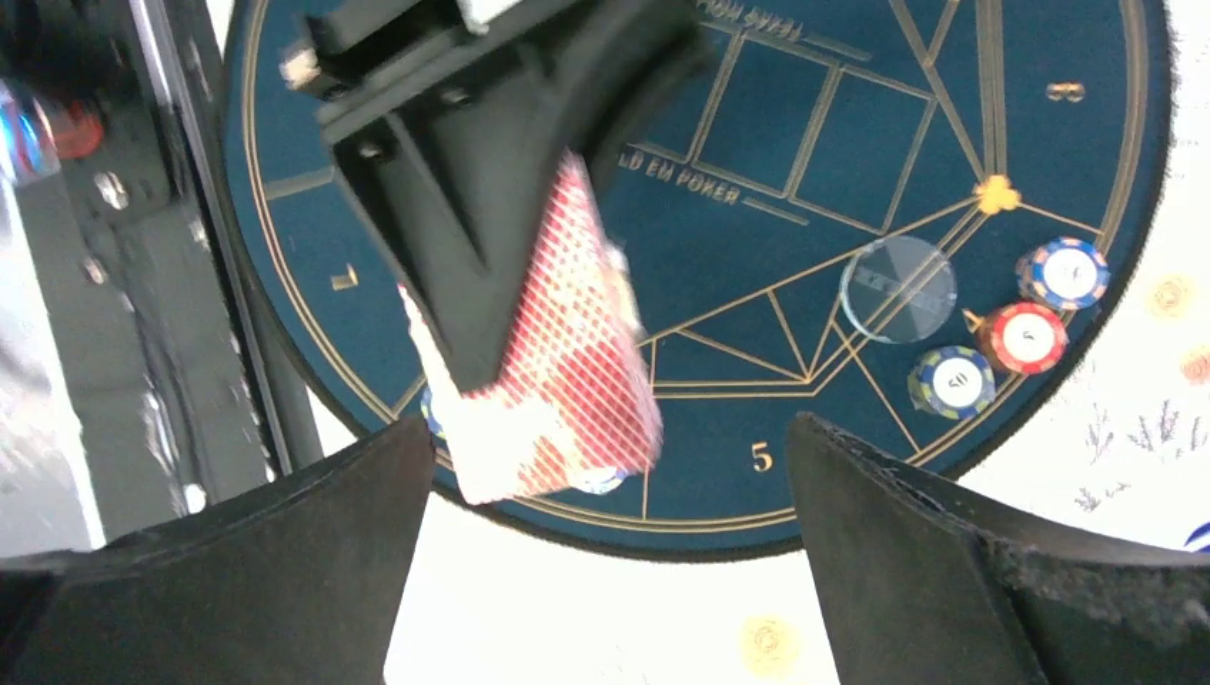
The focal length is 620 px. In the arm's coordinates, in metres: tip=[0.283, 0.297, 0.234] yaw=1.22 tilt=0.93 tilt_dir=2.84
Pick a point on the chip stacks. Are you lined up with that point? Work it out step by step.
Chip stacks: at (1023, 336)
Where the gripper would land, going straight down: (613, 420)
Gap right in the picture ≈ 0.219 m
Gap up in the picture ≈ 0.034 m
Picture right, in the arm's axes = (cos(yaw), sin(yaw)) = (cos(1.22), sin(1.22)) = (0.344, 0.939)
Picture up, in the arm's axes = (-sin(yaw), cos(yaw)) = (-0.939, 0.344)
Move = gap right × picture right + gap up × picture up = 0.219 × (0.344, 0.939) + 0.034 × (-0.939, 0.344) = (0.043, 0.217) m
Target = tip + move = (0.283, 0.297) + (0.043, 0.217) = (0.326, 0.514) m
Distance to move = √(0.043² + 0.217²) = 0.221 m
Lined up (within 0.02 m)? 0.221 ≥ 0.02, so no
